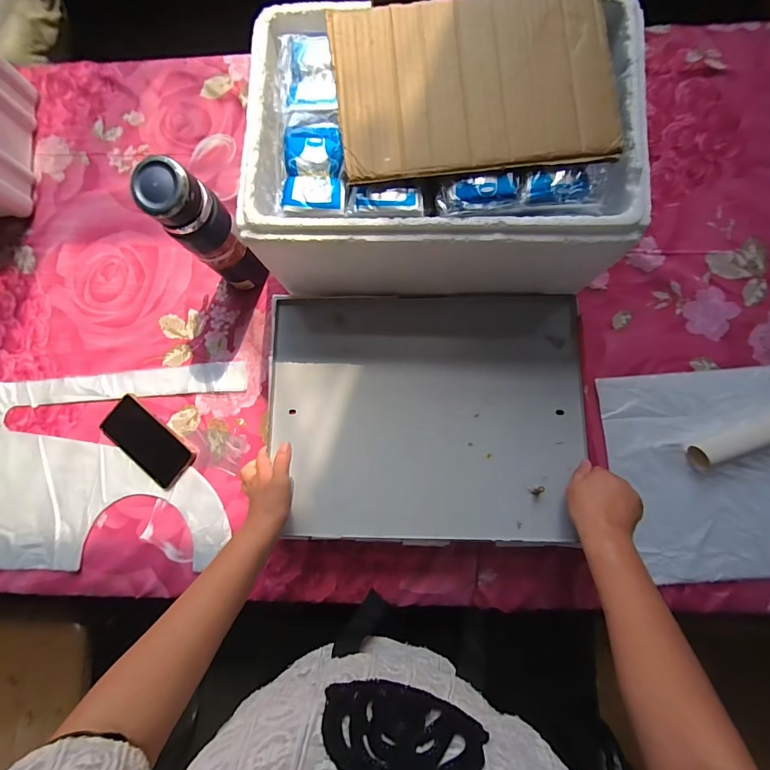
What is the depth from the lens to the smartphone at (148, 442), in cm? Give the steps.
Opposite edges: (112, 409), (182, 474)
Physical size across the line of sight ≈ 16.3 cm
Size in the image = sqrt((182 - 112)^2 + (474 - 409)^2) = 96 px
Focal length ≈ 380 px
Distance = focal length * physical size / size in the image = 380 * 16.3 / 96 = 64.5 cm
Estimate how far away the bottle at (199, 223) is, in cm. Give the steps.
Opposite edges: (137, 165), (266, 281)
Physical size across the line of sight ≈ 24.4 cm
Size in the image = sqrt((266 - 137)^2 + (281 - 165)^2) = 173 px
Distance = focal length * physical size / size in the image = 380 * 24.4 / 173 = 53.6 cm
